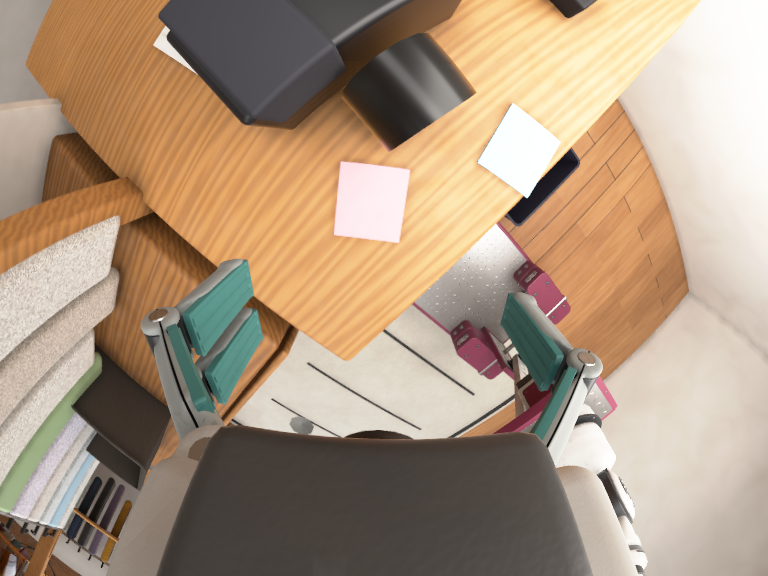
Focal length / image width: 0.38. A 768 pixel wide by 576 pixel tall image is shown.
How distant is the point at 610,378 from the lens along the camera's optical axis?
1874 millimetres

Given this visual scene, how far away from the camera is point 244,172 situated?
31.3 cm

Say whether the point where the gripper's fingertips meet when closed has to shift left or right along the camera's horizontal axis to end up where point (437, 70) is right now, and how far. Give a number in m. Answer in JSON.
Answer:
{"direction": "right", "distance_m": 0.042}

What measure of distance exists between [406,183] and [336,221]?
0.09m

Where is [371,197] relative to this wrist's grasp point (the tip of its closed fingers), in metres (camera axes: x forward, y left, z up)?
(0.193, 0.013, 0.113)

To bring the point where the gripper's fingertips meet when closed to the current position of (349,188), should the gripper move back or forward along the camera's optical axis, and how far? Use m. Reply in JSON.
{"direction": "forward", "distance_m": 0.188}

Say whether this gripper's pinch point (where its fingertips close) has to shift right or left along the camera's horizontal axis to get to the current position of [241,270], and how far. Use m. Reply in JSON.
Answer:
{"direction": "left", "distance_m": 0.060}

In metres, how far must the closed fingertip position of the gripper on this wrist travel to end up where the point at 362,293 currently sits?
0.26

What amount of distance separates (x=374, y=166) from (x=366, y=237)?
8.6 cm

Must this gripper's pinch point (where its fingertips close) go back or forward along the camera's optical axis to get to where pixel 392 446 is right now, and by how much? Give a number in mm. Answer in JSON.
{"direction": "back", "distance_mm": 112}

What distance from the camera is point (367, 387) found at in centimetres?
187.1

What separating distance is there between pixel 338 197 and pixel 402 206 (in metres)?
0.08

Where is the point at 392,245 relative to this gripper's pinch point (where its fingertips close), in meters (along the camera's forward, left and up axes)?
(0.223, -0.012, 0.061)

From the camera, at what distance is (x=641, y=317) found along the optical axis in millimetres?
1641

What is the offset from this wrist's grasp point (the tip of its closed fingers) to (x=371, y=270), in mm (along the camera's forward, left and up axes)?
(238, 14, 31)

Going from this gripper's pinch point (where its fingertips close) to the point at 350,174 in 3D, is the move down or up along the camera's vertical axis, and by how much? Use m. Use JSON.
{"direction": "up", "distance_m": 0.138}

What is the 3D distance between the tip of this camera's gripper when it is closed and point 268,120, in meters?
0.17

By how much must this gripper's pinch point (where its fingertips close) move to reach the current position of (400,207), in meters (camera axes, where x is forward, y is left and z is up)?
(0.198, -0.021, 0.102)

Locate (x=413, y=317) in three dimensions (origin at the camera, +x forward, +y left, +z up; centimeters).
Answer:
(161.7, -16.6, -16.6)

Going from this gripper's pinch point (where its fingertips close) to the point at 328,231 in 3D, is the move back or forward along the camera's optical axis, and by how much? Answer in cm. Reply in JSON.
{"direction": "forward", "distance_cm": 21.6}
